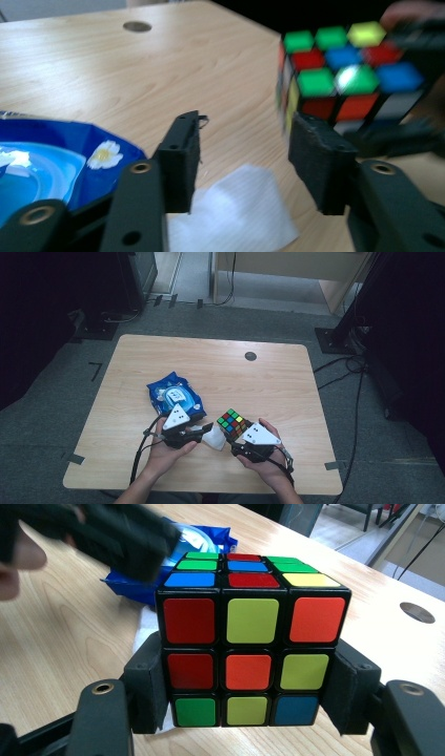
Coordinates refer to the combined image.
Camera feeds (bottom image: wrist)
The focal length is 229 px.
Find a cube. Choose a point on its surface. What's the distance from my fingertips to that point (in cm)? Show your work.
Where the fingertips would meet: at (239, 643), depth ≈ 11.2 cm
Cube: at (247, 640), depth ≈ 7.3 cm
Forward = object depth − fingertip depth = 7.3 − 11.2 = -3.9 cm
Right of the fingertips ≈ -0.1 cm
Down from the fingertips ≈ -0.3 cm
Distance = √(forward² + right² + down²) = √((-3.9)² + (-0.1)² + (-0.3)²) = 3.9 cm
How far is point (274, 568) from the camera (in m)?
0.085
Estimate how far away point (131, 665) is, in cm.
6.8
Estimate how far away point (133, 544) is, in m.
0.107
